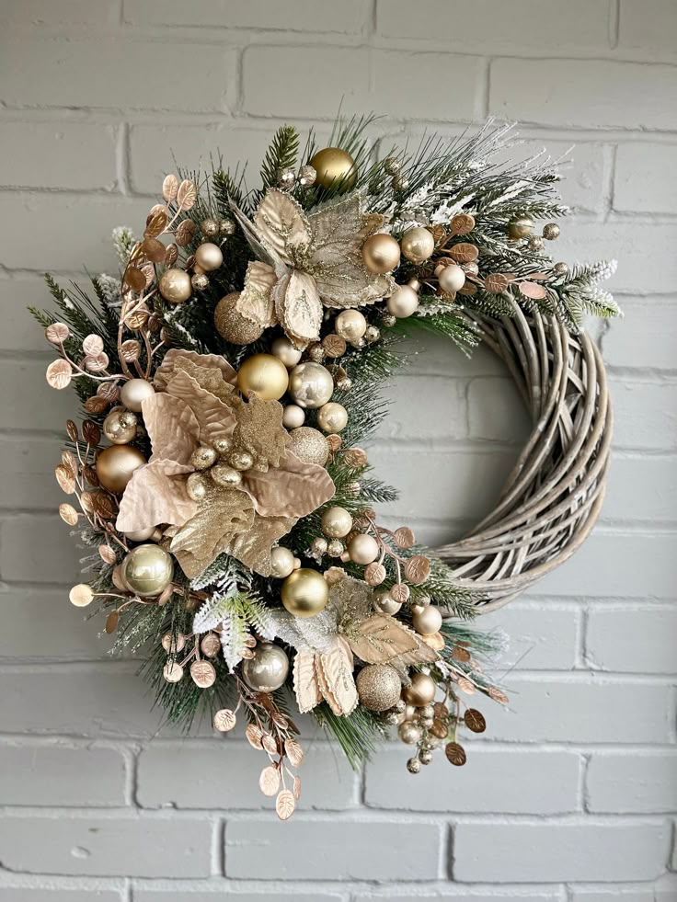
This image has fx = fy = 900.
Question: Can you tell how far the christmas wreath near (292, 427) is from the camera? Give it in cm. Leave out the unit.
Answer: 87

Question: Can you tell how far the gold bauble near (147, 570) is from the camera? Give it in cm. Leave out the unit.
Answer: 82

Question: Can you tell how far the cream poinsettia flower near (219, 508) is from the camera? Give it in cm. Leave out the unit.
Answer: 85

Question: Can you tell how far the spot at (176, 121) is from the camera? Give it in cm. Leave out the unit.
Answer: 104

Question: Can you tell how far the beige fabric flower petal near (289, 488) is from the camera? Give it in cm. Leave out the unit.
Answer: 84

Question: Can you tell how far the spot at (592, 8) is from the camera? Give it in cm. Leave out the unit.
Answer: 105

